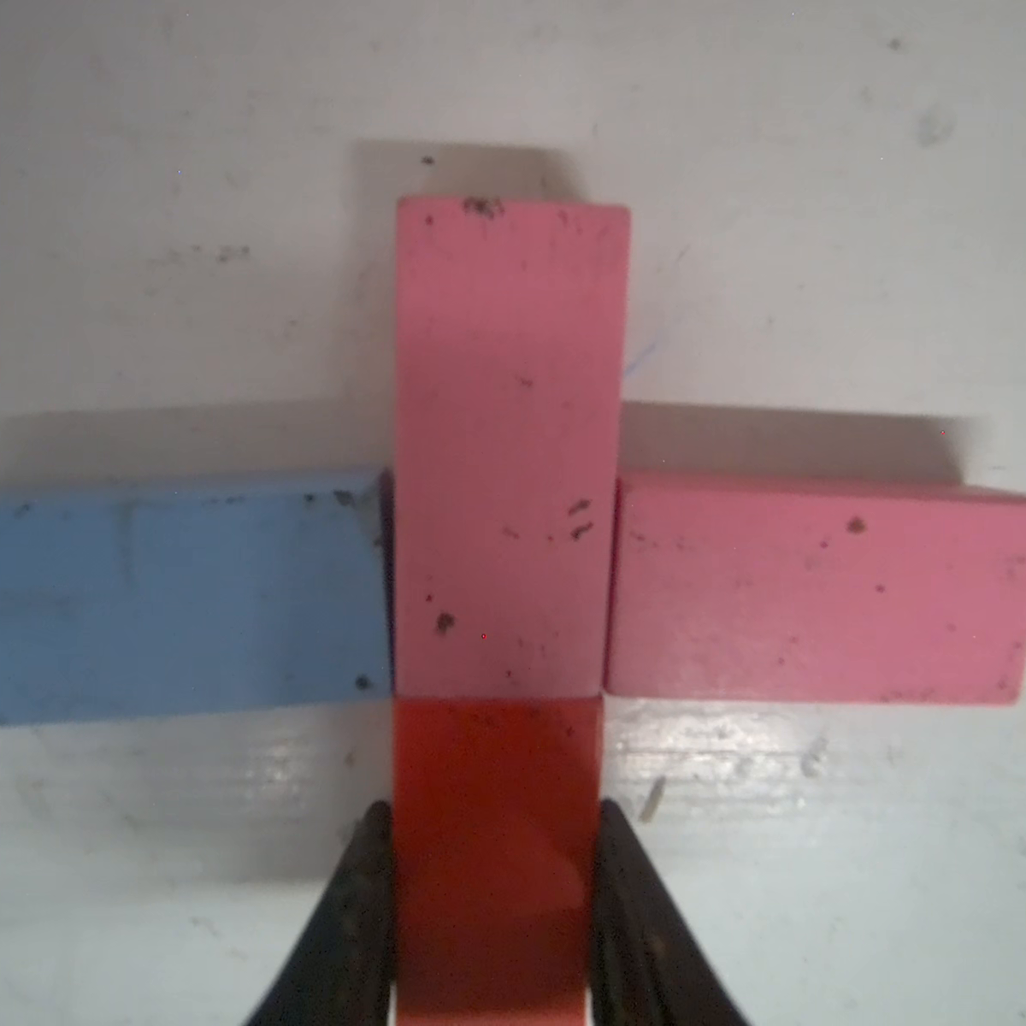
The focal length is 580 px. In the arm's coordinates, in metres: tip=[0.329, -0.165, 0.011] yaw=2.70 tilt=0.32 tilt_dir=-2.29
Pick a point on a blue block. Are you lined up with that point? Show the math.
Blue block: at (143, 604)
Spot straight below the gripper: (489, 827)
Offset right in the image ≈ -0.046 m
Offset up in the image ≈ 0.041 m
Image right, in the arm's axes = (cos(yaw), sin(yaw)) = (cos(2.70), sin(2.70)) = (-0.904, 0.427)
Image up, in the arm's axes = (-sin(yaw), cos(yaw)) = (-0.427, -0.904)
Move = offset right · image right + offset up · image up = -0.046 · (-0.904, 0.427) + 0.041 · (-0.427, -0.904) = (0.024, -0.057) m
Target = tip + move = (0.329, -0.165) + (0.024, -0.057) = (0.353, -0.222) m
Distance to move = √(0.024² + (-0.057)²) = 0.062 m
Lined up (within 0.02 m)? 0.062 ≥ 0.02, so no
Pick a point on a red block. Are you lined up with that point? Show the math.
Red block: at (494, 854)
Spot straight below the gripper: (489, 827)
Offset right in the image ≈ -0.001 m
Offset up in the image ≈ 0.009 m (measured parallel to the ground, though from here the point appears below the landing spot)
Image right, in the arm's axes = (cos(yaw), sin(yaw)) = (cos(2.70), sin(2.70)) = (-0.904, 0.427)
Image up, in the arm's axes = (-sin(yaw), cos(yaw)) = (-0.427, -0.904)
Move = offset right · image right + offset up · image up = -0.001 · (-0.904, 0.427) + 0.009 · (-0.427, -0.904) = (-0.003, -0.009) m
Target = tip + move = (0.329, -0.165) + (-0.003, -0.009) = (0.326, -0.174) m
Distance to move = √((-0.003)² + (-0.009)²) = 0.009 m
Lined up (within 0.02 m)? 0.009 < 0.02, so yes
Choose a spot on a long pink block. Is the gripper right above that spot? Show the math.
Long pink block: at (508, 426)
Spot straight below the gripper: (489, 827)
Offset right in the image ≈ 0.000 m
Offset up in the image ≈ 0.062 m
Image right, in the arm's axes = (cos(yaw), sin(yaw)) = (cos(2.70), sin(2.70)) = (-0.904, 0.427)
Image up, in the arm's axes = (-sin(yaw), cos(yaw)) = (-0.427, -0.904)
Move = offset right · image right + offset up · image up = 0.000 · (-0.904, 0.427) + 0.062 · (-0.427, -0.904) = (-0.026, -0.056) m
Target = tip + move = (0.329, -0.165) + (-0.026, -0.056) = (0.303, -0.221) m
Distance to move = √((-0.026)² + (-0.056)²) = 0.062 m
Lined up (within 0.02 m)? 0.062 ≥ 0.02, so no
